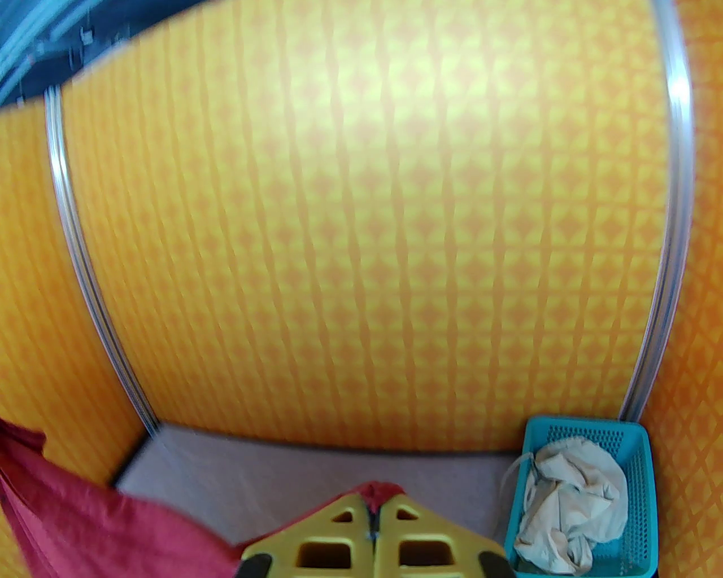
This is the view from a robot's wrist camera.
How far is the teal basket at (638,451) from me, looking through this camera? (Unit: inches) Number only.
20.7
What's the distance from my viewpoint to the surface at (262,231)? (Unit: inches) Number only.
23.8
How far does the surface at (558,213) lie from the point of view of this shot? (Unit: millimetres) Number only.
509
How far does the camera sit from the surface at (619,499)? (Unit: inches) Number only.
18.4
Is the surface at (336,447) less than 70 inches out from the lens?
yes
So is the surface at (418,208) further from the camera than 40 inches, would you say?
no
